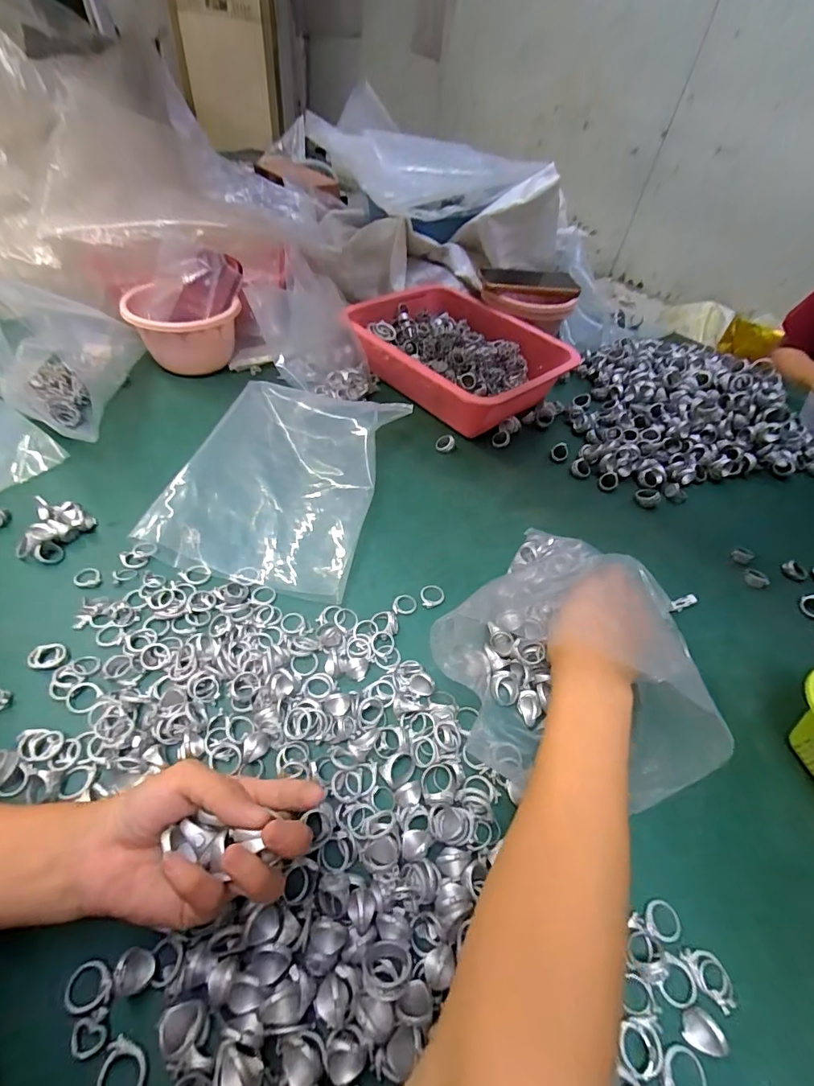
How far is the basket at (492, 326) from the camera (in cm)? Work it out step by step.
Edges: (347, 306), (540, 402)
True span ≈ 32.3 cm
Apparent span = √((540 - 347)² + (402 - 306)²) = 216 px
Focal length ≈ 460 px
Depth = focal length · true span / apparent span = 460 · 32.3 / 216 = 68.8 cm
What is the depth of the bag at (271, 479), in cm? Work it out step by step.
Edges: (300, 390), (230, 578)
True span ≈ 22.2 cm
Apparent span = √((300 - 230)² + (578 - 390)²) = 201 px
Depth = focal length · true span / apparent span = 460 · 22.2 / 201 = 50.8 cm
